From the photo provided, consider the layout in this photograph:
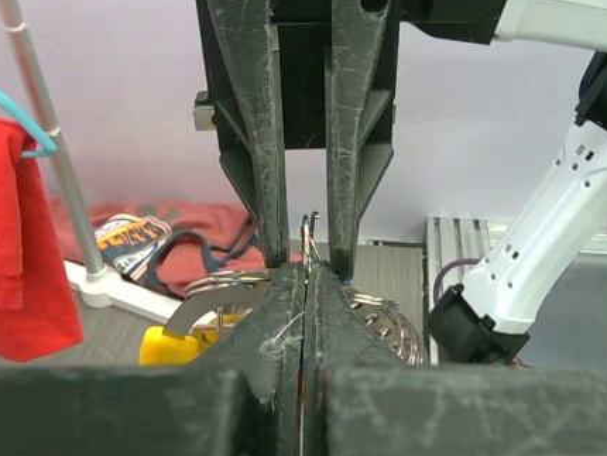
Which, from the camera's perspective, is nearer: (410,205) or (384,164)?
(384,164)

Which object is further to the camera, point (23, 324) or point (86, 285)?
point (86, 285)

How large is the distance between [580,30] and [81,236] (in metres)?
0.59

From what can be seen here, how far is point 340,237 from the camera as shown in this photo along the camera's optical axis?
15.1 cm

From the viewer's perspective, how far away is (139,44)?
29.37 inches

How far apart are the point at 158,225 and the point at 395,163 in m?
0.36

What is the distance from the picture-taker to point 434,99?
2.397ft

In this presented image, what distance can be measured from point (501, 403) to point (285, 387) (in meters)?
0.04

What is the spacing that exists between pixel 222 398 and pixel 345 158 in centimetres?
12.2

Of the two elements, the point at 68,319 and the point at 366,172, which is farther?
the point at 68,319

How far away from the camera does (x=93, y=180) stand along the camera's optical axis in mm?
910

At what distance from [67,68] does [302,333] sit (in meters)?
0.81

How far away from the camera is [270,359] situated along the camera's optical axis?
0.09 metres

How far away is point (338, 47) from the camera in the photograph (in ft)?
0.52

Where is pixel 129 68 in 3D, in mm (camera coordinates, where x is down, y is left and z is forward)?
(-224, 245, 771)

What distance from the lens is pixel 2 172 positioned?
0.38 m

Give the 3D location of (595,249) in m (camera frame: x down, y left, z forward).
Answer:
(0.030, -0.414, 0.778)

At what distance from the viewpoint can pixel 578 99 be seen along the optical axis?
0.70 m

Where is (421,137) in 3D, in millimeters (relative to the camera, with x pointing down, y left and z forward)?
(-126, -164, 768)

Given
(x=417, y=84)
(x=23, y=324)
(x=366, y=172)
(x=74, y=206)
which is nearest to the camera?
(x=366, y=172)

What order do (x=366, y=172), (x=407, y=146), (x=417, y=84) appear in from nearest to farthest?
1. (x=366, y=172)
2. (x=417, y=84)
3. (x=407, y=146)

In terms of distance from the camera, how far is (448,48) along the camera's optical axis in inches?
26.91

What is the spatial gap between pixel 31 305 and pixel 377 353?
1.518 feet
